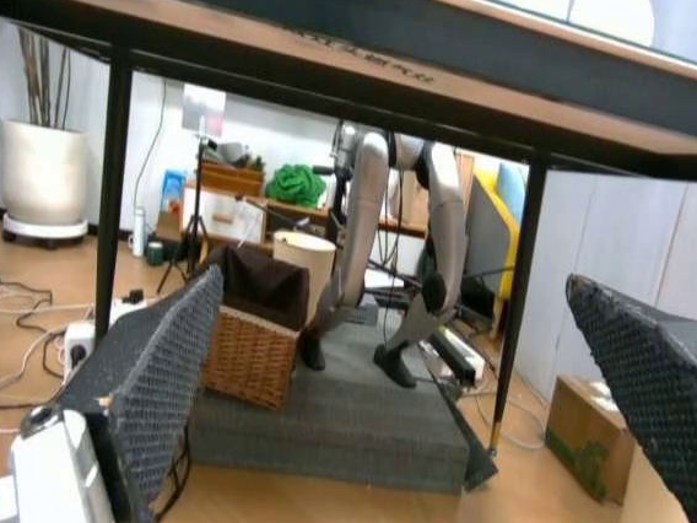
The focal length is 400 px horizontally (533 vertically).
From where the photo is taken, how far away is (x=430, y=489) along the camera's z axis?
110.7 cm

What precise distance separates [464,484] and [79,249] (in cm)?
226.6

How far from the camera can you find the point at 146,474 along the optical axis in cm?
7.8

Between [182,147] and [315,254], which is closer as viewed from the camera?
[315,254]

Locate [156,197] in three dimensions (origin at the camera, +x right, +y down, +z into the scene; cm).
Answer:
(-124.2, -31.3, 259.5)

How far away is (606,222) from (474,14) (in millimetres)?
1436

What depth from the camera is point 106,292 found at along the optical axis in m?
1.06

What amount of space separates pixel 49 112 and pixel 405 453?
7.866ft

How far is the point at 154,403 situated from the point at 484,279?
8.348 ft

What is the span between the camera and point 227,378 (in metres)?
1.07

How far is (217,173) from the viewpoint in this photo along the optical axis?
91.27 inches

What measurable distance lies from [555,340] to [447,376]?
54.0 cm

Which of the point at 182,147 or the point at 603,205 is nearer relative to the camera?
the point at 603,205

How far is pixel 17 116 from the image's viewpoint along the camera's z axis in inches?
95.38

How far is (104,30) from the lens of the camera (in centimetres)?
66.6

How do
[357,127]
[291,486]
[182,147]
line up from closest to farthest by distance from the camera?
[291,486], [357,127], [182,147]

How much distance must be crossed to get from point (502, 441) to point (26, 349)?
1.65 meters

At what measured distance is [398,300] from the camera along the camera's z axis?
2.17 metres

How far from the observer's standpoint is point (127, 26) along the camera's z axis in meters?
0.67

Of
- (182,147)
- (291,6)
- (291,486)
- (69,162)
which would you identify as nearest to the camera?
(291,6)

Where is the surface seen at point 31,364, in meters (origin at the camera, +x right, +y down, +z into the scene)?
(-1.005, 0.244, 1.255)

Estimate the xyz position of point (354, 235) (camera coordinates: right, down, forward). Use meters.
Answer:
(0.019, -0.057, 1.155)
